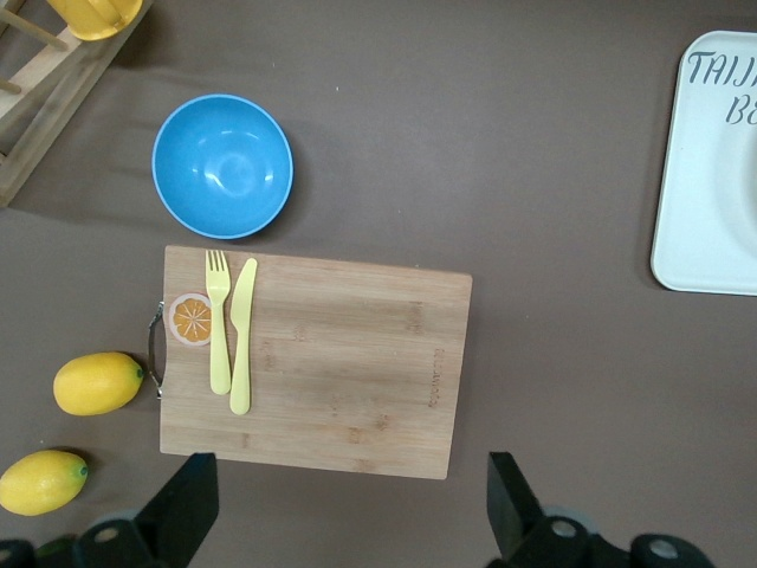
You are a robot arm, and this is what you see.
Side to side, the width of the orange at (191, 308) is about 4 centimetres.
